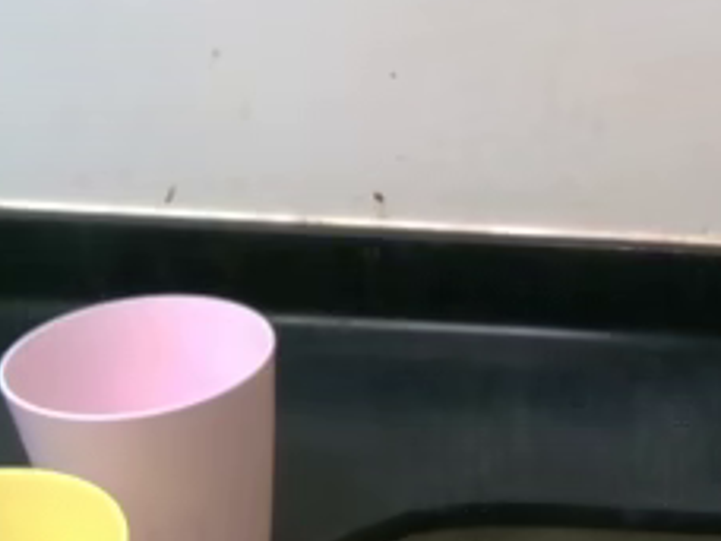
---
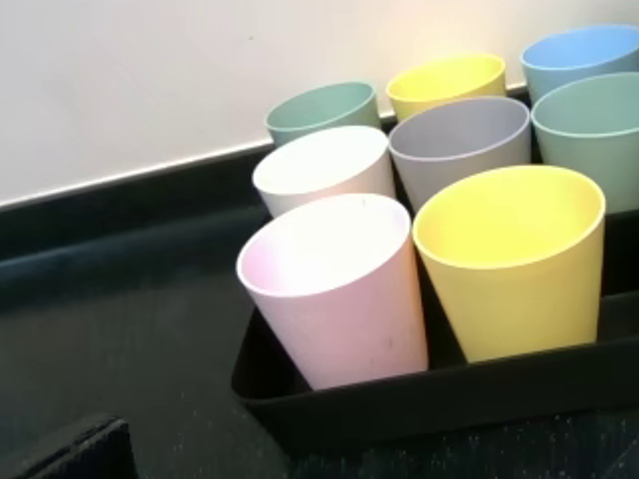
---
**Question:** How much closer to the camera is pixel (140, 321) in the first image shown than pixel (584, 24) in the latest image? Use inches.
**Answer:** 3.6 inches

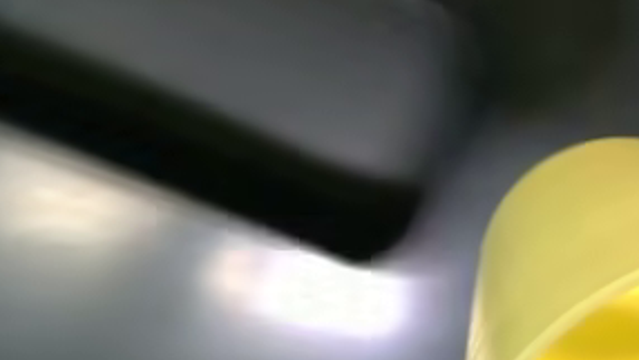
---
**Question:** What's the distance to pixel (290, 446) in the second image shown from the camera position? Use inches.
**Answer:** about 11.2 inches

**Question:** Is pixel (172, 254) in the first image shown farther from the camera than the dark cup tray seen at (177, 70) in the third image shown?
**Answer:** yes

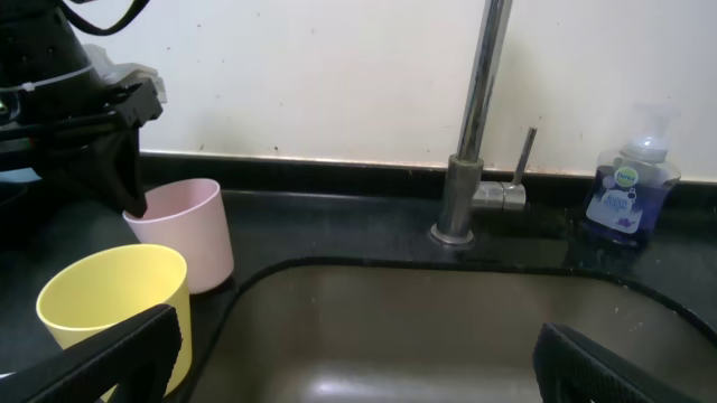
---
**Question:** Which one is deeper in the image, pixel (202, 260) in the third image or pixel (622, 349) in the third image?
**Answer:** pixel (202, 260) in the third image

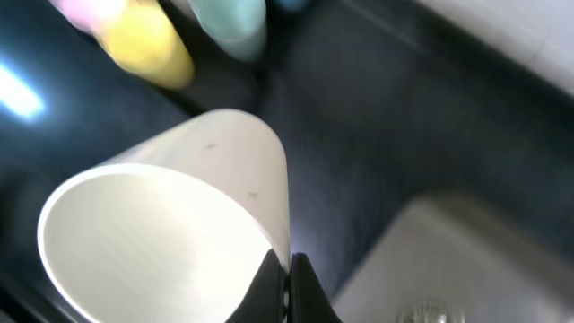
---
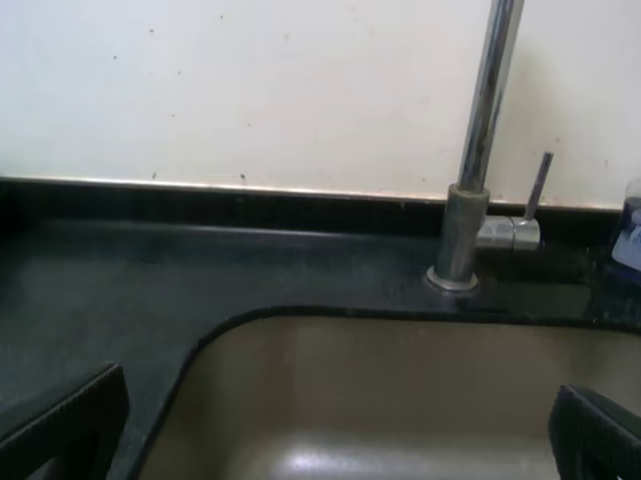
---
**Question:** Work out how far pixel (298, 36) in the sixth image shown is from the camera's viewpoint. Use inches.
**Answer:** about 15.9 inches

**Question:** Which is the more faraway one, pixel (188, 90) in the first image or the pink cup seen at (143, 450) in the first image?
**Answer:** pixel (188, 90) in the first image

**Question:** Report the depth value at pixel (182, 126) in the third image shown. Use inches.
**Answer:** about 9.4 inches

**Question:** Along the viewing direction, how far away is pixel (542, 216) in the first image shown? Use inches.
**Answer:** about 18.2 inches

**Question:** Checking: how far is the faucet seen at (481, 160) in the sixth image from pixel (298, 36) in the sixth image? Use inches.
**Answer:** about 8.0 inches

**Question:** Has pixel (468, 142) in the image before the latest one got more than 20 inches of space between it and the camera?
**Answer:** no

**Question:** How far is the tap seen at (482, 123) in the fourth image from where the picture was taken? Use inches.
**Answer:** about 13.3 inches

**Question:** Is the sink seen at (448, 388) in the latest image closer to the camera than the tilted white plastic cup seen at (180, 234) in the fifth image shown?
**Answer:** no

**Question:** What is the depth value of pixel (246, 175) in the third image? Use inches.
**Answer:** about 9.5 inches

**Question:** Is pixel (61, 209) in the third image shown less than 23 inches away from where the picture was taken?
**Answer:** yes

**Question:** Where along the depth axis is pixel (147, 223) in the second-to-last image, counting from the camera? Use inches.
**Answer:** about 4.6 inches

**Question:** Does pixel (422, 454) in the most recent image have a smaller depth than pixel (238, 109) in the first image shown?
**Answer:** yes

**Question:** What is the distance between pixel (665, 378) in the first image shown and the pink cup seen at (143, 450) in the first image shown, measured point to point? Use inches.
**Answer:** about 8.6 inches

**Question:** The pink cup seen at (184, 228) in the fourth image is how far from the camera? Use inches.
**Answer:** about 10.6 inches

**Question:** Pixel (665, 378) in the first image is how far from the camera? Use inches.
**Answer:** about 16.2 inches

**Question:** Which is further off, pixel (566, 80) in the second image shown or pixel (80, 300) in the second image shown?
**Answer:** pixel (80, 300) in the second image shown

